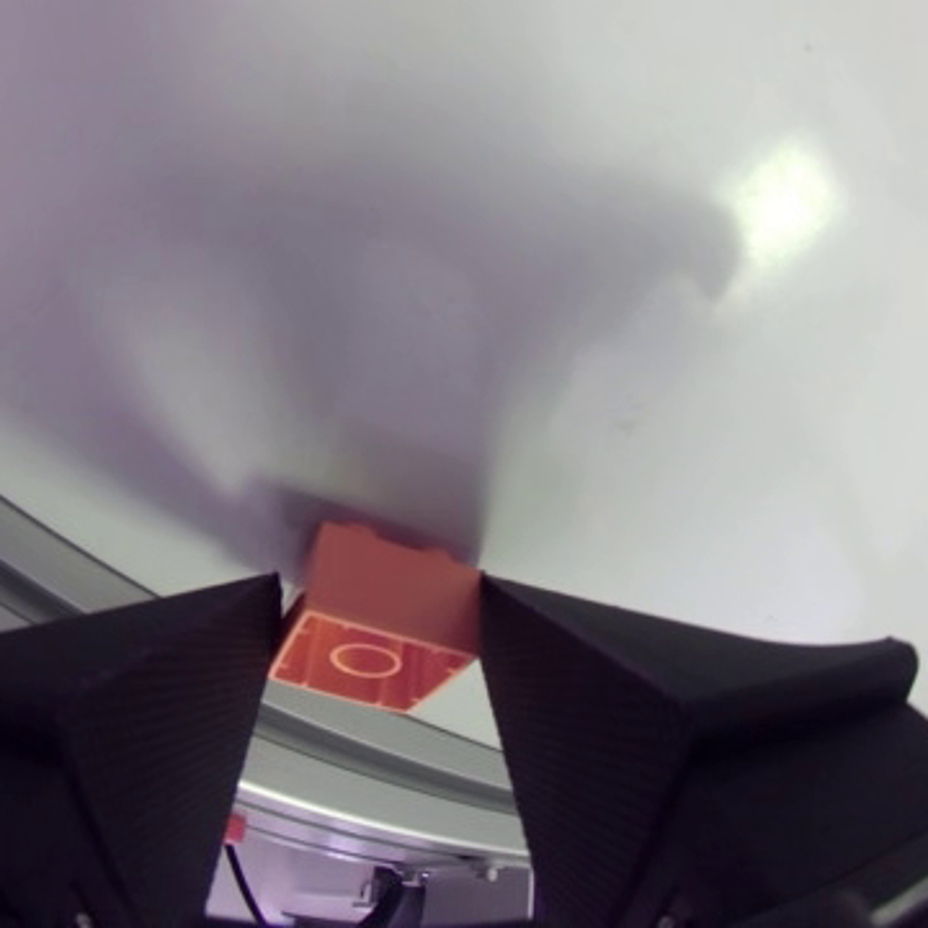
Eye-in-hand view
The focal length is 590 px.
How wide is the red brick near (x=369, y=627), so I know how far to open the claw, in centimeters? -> Around 3.7 cm.
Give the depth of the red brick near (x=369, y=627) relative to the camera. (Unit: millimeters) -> Around 112 mm.
